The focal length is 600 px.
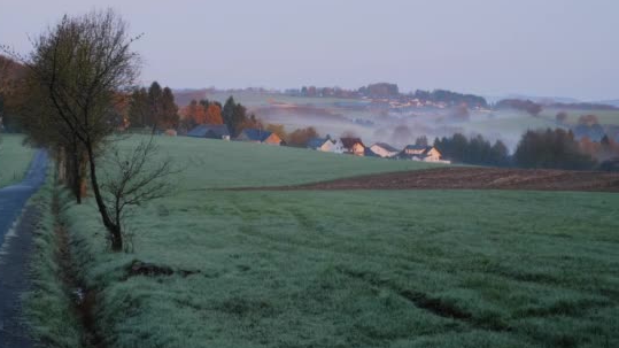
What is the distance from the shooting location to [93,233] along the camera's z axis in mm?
22920

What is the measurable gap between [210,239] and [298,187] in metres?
28.3

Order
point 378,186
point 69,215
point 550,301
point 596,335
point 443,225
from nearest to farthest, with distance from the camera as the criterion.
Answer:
point 596,335 → point 550,301 → point 443,225 → point 69,215 → point 378,186

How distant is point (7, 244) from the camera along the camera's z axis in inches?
810

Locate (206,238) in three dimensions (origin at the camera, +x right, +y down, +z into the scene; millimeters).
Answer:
(-3773, 2348, 21978)

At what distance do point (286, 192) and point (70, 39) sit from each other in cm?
1748

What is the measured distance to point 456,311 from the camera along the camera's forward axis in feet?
39.2

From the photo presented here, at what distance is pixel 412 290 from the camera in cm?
1345

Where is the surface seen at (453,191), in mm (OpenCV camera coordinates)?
(9425, 1134, 39885)

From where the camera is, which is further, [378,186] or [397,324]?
[378,186]

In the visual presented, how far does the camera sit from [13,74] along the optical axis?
184ft

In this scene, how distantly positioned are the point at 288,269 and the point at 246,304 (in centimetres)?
308

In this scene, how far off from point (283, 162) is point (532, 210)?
160 ft

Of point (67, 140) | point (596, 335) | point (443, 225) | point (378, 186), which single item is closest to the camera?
point (596, 335)

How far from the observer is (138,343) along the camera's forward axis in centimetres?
1131

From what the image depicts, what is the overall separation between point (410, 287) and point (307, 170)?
51.0 meters

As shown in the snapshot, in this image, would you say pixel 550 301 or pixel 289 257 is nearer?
pixel 550 301

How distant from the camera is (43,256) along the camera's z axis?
19.0 m

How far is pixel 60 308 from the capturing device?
44.9 feet

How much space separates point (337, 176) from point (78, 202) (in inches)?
1201

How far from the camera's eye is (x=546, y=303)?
11.8 m

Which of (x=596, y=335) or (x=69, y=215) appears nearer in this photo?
(x=596, y=335)

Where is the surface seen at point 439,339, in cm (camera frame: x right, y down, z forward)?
(221, 282, 1035)
